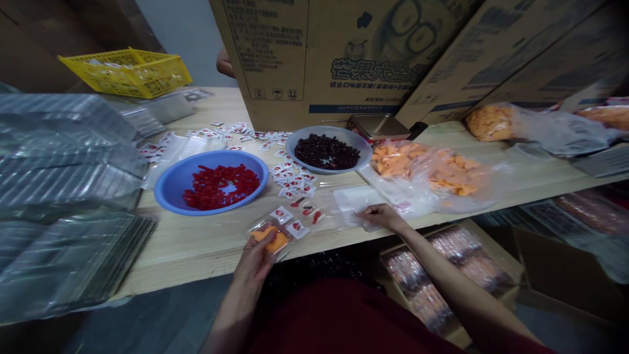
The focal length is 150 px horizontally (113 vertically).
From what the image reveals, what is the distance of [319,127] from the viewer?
25.38 inches

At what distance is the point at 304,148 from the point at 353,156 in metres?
0.195

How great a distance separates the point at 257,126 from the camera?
2.141ft

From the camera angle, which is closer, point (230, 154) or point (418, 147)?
point (230, 154)

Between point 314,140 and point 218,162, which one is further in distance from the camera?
point 314,140

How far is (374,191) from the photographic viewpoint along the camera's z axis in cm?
54.5

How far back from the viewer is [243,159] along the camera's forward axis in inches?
19.06

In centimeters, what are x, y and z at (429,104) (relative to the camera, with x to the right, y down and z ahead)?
(49.7, -42.2, 68.8)

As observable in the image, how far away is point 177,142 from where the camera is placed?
1.832ft

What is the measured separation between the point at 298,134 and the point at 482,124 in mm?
1015

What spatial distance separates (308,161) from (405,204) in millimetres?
377

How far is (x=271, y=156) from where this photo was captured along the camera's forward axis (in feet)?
1.982

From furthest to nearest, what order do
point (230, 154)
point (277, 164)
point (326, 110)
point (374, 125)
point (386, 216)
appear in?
point (374, 125) > point (326, 110) > point (277, 164) > point (230, 154) > point (386, 216)

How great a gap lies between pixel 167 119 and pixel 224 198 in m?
0.560

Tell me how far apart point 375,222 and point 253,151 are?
538mm

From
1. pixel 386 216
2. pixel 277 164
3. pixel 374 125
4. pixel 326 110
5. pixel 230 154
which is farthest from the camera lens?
pixel 374 125

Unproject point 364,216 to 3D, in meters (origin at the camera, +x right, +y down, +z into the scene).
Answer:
(0.132, 0.152, 0.437)

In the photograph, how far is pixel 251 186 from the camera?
0.492m

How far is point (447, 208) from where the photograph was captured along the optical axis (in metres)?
0.460

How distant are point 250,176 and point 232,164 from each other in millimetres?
78

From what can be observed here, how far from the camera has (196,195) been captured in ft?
1.433

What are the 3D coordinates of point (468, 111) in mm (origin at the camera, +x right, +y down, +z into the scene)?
(884, -504, 907)

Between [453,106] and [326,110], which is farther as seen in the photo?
[453,106]
